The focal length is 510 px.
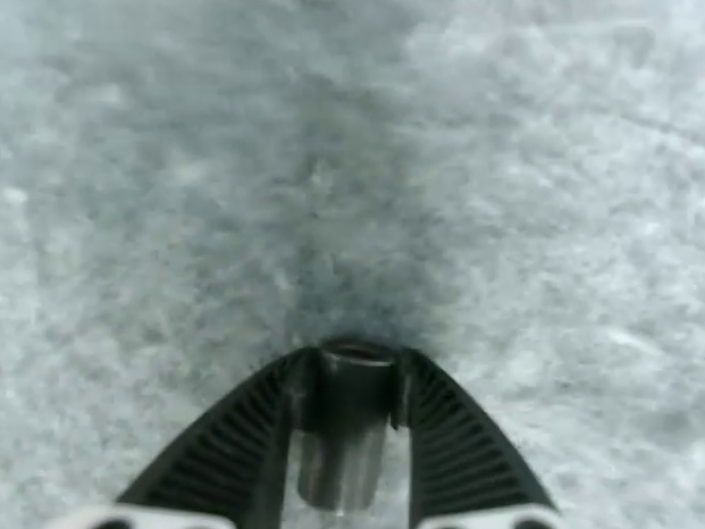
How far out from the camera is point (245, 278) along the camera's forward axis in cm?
14.4

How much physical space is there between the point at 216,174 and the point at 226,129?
0.040 feet

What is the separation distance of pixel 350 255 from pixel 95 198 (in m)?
0.07

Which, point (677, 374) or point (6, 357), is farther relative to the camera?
point (6, 357)

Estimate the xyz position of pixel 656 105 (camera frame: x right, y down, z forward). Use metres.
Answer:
(0.075, -0.039, 0.125)

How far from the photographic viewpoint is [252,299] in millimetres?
145

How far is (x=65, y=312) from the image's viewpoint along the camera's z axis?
0.497ft

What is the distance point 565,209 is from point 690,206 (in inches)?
1.21

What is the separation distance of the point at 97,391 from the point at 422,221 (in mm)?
108

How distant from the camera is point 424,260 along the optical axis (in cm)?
13.8

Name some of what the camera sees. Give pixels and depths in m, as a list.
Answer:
- grey mat [536, 165]: 0.131 m
- sleeve [341, 450]: 0.118 m

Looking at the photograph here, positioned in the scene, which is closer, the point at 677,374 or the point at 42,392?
the point at 677,374

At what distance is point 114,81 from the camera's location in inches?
5.49

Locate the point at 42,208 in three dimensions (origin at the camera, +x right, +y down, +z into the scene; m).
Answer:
(-0.087, -0.016, 0.147)

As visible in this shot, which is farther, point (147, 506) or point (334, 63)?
point (334, 63)

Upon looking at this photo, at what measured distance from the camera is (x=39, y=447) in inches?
6.29

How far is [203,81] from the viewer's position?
137 millimetres

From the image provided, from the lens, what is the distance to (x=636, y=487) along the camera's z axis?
0.14 m
